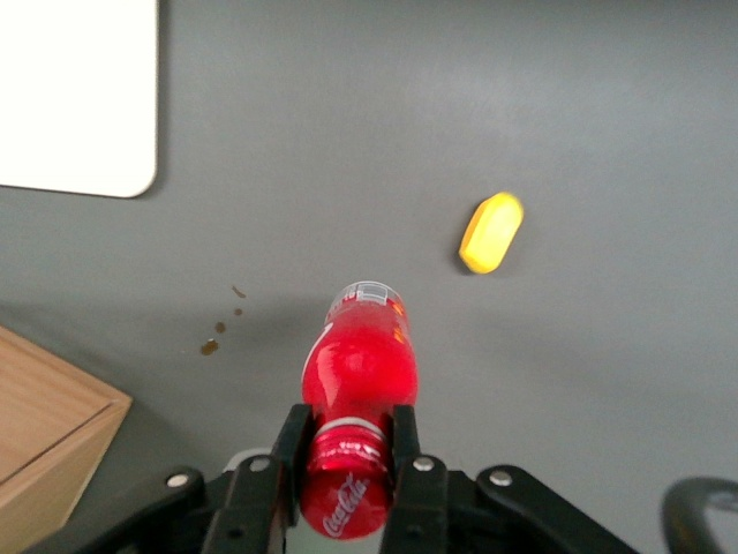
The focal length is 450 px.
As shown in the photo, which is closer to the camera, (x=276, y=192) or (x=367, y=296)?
(x=367, y=296)

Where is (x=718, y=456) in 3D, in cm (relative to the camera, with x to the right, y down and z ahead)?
(41.4, 21.6, 53.0)

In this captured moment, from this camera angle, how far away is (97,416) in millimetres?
457

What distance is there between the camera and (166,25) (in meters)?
0.439

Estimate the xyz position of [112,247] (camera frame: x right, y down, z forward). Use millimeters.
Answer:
(-285, -32, 480)

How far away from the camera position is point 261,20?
43.9 cm

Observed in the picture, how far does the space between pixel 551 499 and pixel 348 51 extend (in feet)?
1.478

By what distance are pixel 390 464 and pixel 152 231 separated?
437 mm

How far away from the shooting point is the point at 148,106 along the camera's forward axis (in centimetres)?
45.0

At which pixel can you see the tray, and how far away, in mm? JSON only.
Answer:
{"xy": [75, 92], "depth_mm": 448}

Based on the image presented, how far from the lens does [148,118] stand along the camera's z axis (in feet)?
1.482

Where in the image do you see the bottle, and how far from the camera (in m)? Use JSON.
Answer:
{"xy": [359, 369], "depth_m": 0.169}

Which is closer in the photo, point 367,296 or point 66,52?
point 367,296

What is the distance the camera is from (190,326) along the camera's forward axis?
496 millimetres

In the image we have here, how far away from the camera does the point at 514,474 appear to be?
100 mm

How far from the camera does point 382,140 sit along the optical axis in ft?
1.511

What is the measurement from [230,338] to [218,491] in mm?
416

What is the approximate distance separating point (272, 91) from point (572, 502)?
587mm

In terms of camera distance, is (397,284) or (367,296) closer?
(367,296)
